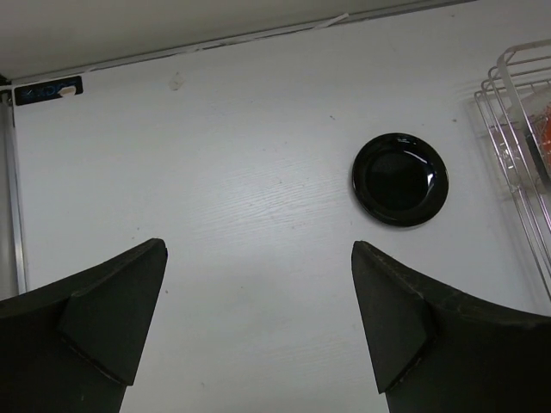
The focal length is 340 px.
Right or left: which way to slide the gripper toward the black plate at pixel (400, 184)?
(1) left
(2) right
(2) right

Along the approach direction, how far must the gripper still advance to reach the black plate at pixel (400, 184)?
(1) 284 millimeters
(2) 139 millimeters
(1) 284 millimeters

